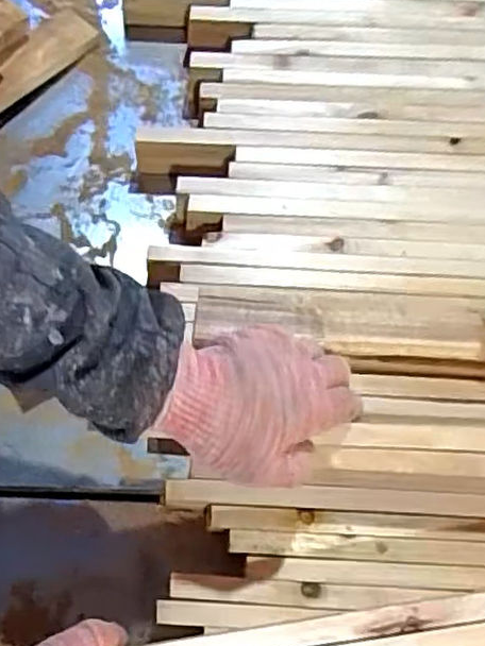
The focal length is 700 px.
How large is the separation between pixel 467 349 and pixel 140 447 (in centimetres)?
28.4

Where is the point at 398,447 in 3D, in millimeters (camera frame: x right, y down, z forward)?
(111, 94, 527)

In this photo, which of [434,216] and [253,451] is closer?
[253,451]

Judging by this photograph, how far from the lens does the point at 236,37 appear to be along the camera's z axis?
0.754 m

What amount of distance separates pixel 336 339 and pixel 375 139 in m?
0.221

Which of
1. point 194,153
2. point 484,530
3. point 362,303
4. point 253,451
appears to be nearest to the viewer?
point 253,451

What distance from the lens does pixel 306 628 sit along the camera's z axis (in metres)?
0.479

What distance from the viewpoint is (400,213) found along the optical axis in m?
0.675

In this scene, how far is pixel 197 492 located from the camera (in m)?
0.551

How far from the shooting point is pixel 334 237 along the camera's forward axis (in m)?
0.664

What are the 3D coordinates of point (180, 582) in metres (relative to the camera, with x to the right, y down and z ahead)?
(-0.049, 0.204, 0.525)

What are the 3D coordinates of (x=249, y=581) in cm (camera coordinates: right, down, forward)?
(0.4, 20.3, 53.1)

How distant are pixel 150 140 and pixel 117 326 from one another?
329 mm

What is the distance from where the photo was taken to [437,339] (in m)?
0.604

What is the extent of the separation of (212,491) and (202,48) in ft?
1.510

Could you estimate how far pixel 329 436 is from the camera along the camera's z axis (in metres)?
0.519

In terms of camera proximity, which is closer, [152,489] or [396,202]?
[152,489]

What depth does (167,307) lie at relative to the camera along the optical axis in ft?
1.474

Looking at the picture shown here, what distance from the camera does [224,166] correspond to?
691 mm

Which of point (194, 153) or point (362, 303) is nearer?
point (362, 303)

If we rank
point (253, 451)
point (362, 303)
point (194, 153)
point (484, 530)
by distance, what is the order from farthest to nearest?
point (194, 153)
point (362, 303)
point (484, 530)
point (253, 451)

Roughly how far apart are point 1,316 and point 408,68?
53.1cm

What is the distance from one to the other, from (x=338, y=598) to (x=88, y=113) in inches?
21.52
